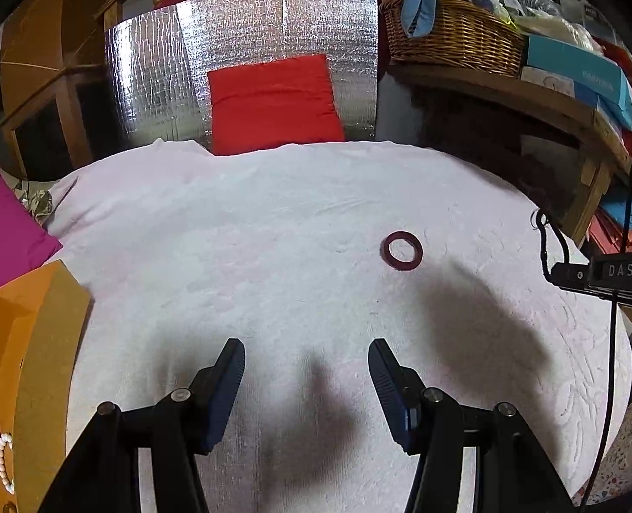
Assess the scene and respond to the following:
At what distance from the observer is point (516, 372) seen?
15.7 centimetres

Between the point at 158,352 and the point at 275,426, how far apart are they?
0.119 metres

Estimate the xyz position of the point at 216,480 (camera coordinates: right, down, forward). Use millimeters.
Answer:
(-60, 137, 111)

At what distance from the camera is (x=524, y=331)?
188 millimetres

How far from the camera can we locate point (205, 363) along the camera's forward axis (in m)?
0.179

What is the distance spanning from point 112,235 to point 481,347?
1.703 feet

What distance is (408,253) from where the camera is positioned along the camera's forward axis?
27.3cm

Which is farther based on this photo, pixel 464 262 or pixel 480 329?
pixel 464 262

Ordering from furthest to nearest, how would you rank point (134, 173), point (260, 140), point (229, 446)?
point (260, 140), point (134, 173), point (229, 446)

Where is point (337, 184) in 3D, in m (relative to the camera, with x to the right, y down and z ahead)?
(0.035, -0.114, 0.410)

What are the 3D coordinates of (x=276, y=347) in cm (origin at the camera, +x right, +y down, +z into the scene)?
(-2.9, 6.8, 19.1)

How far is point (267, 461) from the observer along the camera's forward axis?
124 mm

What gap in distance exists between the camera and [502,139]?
695 millimetres

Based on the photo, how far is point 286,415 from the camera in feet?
0.489

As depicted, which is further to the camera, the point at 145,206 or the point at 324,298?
the point at 145,206

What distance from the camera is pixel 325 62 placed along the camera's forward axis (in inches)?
30.10

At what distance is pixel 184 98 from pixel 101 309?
0.874 metres

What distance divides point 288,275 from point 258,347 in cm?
8.0

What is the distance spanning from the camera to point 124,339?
0.632 feet

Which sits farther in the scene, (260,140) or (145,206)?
(260,140)

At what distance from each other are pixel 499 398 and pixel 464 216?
0.272 metres

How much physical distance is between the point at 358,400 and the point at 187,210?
359 mm

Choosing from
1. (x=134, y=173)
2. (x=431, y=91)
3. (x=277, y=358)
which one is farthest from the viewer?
(x=431, y=91)
